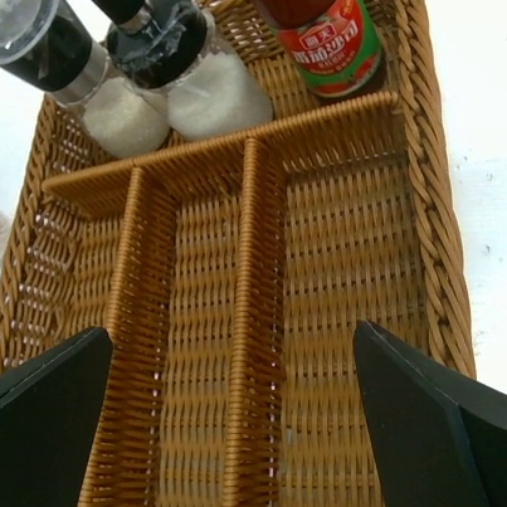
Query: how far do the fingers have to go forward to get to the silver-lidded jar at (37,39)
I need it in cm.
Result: Approximately 20.7 cm.
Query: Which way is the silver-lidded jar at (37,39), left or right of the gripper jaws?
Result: Left, no doubt.
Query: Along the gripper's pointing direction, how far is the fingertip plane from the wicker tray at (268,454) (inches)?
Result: 0.4 in.
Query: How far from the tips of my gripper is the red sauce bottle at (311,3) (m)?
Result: Estimated at 0.189 m.
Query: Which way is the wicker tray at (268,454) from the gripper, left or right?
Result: Pretty sure it's right.
